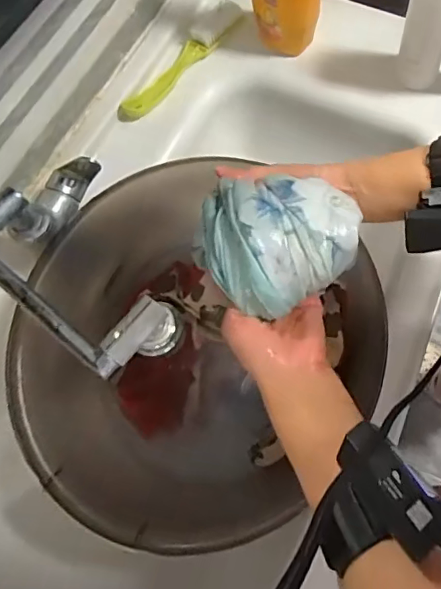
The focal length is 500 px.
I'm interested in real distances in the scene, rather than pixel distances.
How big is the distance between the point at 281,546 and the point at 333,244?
1.384 feet

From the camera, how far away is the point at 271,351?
0.413 metres

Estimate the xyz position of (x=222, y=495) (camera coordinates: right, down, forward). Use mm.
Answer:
(11, 193, 568)

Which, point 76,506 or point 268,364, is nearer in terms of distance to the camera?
point 268,364

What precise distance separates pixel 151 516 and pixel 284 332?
22.2 cm

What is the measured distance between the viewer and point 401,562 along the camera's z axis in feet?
1.045

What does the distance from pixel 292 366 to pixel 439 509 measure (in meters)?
0.146

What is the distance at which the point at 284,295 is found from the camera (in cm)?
39.9

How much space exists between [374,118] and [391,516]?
51.6cm

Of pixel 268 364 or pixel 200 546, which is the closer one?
pixel 268 364

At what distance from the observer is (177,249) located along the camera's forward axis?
2.221ft

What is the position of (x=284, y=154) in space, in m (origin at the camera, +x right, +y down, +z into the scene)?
(0.104, -0.226, 0.775)

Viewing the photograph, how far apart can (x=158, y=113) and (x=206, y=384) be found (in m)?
0.363

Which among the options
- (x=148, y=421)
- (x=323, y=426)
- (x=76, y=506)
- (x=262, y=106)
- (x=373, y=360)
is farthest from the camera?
(x=262, y=106)

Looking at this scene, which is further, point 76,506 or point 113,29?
point 113,29

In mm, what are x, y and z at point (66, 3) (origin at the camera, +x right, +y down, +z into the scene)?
(-175, -334, 557)

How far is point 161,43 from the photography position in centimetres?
67.7

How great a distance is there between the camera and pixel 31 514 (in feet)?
2.192

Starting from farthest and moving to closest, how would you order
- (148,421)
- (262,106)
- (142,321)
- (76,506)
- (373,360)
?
1. (262,106)
2. (148,421)
3. (373,360)
4. (76,506)
5. (142,321)

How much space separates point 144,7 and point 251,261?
47.3 cm

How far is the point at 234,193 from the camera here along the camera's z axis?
0.407m

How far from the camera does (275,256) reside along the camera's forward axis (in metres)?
0.383

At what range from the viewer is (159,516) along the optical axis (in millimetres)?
527
